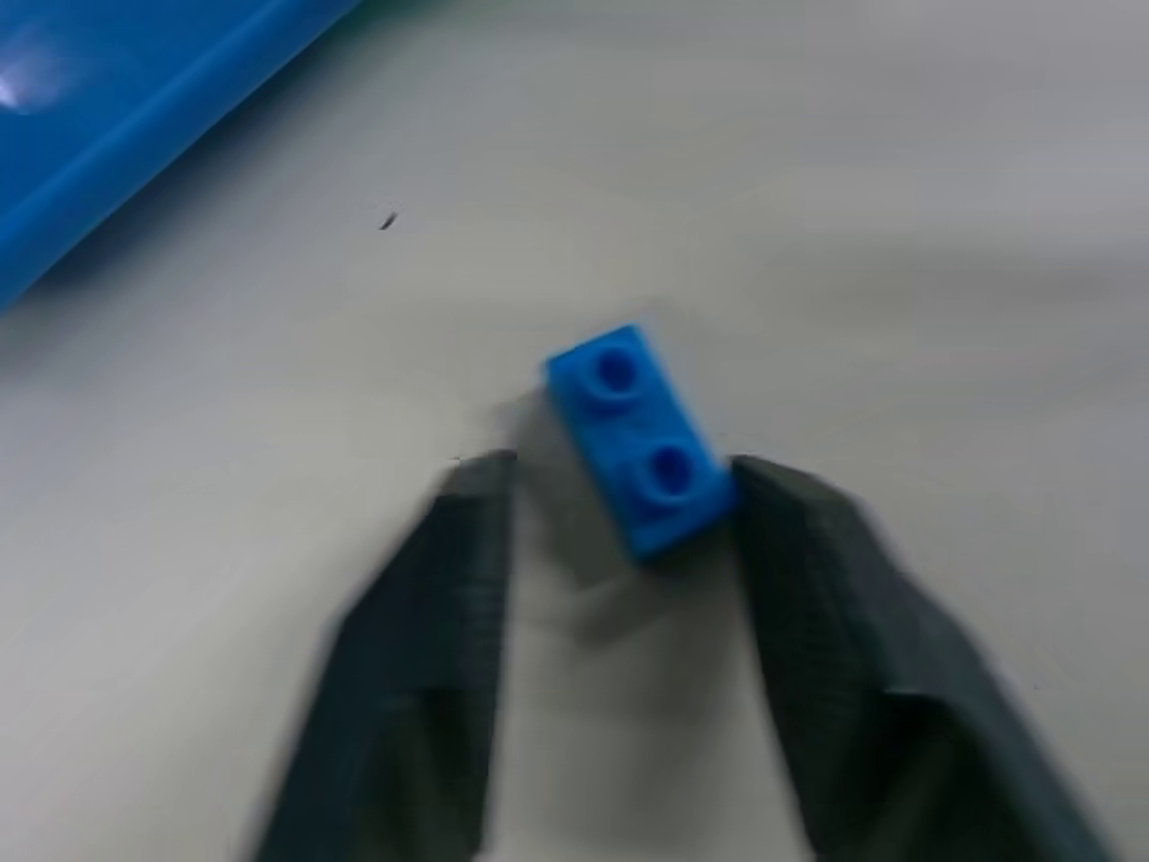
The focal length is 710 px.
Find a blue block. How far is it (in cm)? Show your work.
Location: (665, 485)
Opposite edges: (591, 341), (690, 533)
Apparent size = sqrt((690 - 591)^2 + (533 - 341)^2) = 216 px
True size: about 3.1 cm
Depth = focal length * true size / apparent size = 710 * 3.1 / 216 = 10.2 cm
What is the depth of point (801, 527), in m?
0.088
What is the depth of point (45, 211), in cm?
9.3
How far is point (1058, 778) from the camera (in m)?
0.062
